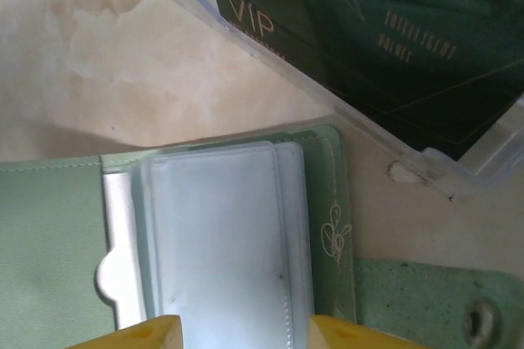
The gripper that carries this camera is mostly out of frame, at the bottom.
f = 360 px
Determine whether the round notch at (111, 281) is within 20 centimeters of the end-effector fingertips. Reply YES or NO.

YES.

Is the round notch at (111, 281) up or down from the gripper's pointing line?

In the tool frame, pointing straight at the round notch at (111, 281) requires the gripper to move down.

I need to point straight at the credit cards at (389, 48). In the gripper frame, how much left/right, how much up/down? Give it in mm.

The in-plane displacement from the gripper axis to the credit cards at (389, 48) amounts to 29 millimeters right and 68 millimeters up.

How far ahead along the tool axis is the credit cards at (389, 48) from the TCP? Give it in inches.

The approach depth from the fingertips to the credit cards at (389, 48) is about 0.4 inches.

